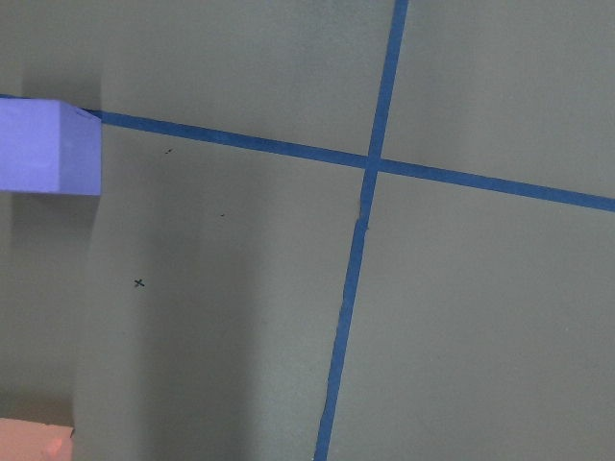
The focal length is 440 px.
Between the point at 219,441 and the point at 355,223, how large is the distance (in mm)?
204

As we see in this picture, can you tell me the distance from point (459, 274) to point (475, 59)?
16.8cm

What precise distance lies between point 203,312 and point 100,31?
23.1 centimetres

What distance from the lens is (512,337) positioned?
35.2 centimetres

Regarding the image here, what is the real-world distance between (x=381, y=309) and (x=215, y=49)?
23.9cm

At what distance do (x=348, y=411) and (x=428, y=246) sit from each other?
14.6cm

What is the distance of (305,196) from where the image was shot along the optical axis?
346 millimetres

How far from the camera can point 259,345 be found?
350mm

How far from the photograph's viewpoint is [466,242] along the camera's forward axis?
0.349 m

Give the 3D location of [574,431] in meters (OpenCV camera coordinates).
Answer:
(0.214, 0.163, 0.356)

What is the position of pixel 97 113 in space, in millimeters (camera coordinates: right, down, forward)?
(-163, -89, 342)

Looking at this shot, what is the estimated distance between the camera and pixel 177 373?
0.351 m

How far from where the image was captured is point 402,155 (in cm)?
34.6

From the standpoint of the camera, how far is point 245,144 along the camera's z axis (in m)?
0.344

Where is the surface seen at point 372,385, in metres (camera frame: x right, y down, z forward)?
(0.050, 0.124, 0.353)

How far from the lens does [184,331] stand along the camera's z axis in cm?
35.0

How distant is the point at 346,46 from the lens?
1.122 ft

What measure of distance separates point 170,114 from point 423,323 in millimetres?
256
